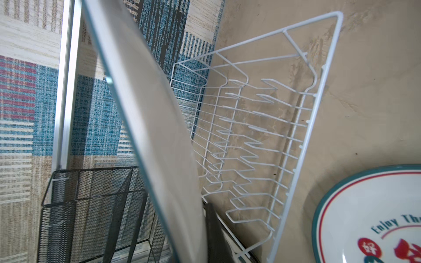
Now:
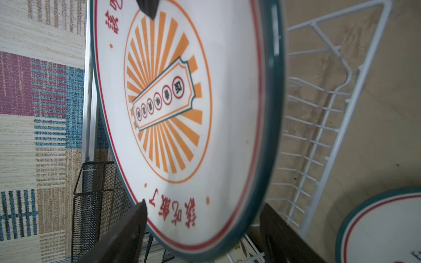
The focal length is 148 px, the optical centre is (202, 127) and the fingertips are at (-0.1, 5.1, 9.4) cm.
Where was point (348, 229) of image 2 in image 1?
[321, 216]
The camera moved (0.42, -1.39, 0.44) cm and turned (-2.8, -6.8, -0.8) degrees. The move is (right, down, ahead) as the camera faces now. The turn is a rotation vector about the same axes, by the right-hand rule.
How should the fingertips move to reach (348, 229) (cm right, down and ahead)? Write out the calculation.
Same point in image 1: (321, 216)
Lens distortion: small, but non-square pixels can throw off triangulation
Depth ~ 17.8 cm
Right of the camera ~ 17.8 cm
Down from the camera ~ 11.6 cm
From the fingertips = (right, down, depth) - fingertips = (17.8, 11.6, 17.8) - (-0.1, 5.1, 9.4) = (17.9, 6.5, 8.4) cm
Between the fingers? no
